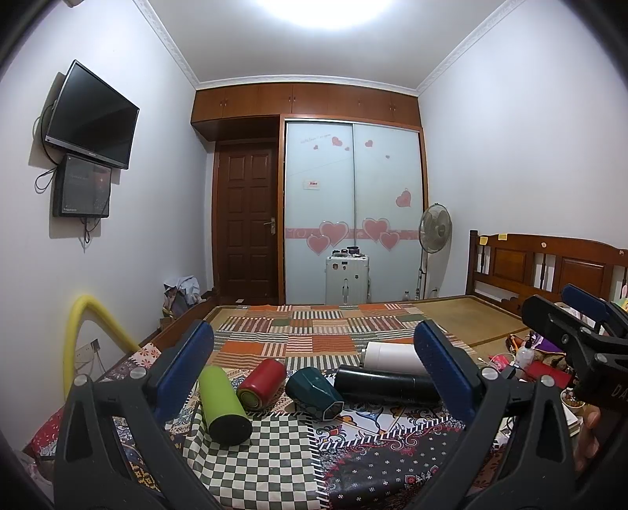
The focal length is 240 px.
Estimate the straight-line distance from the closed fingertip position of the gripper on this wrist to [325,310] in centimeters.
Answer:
136.0

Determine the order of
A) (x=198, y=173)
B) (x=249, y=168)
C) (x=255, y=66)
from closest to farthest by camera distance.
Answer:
(x=255, y=66) < (x=198, y=173) < (x=249, y=168)

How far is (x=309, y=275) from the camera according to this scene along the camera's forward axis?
7.654 feet

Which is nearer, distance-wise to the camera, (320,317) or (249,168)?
(320,317)

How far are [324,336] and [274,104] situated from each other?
2205 mm

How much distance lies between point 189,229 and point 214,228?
18.22 inches

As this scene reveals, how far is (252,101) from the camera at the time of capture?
6.839 feet

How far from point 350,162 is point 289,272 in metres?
1.239

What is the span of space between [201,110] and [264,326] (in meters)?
2.308

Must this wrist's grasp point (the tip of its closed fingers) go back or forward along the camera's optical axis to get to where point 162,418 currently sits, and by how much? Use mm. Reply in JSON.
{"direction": "back", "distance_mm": 74}

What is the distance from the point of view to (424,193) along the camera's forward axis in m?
2.316

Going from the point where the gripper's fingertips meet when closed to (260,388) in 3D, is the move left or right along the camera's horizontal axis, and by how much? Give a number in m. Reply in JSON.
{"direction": "left", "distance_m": 0.087}

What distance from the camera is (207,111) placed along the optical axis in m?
2.059

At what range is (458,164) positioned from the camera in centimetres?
171.6

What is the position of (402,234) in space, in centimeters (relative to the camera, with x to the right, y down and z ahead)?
(89.3, -18.9, 234.1)

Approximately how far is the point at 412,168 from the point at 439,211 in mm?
703

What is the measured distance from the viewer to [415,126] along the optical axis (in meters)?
2.233

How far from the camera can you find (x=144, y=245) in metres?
1.465

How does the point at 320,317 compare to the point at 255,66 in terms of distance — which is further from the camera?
the point at 255,66

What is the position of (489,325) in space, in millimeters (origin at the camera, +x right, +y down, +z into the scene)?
(951, 394, 1015)

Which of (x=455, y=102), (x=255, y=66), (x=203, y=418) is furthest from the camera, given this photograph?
(x=255, y=66)

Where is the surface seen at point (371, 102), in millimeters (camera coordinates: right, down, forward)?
(605, -1612, 2176)

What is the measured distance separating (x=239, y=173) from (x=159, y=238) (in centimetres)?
140.8

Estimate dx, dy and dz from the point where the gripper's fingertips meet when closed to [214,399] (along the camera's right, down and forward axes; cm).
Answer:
(-14.6, 18.1, 15.3)

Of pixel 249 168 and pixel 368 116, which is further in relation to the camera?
pixel 249 168

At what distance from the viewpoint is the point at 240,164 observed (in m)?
2.743

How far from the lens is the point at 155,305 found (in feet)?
5.170
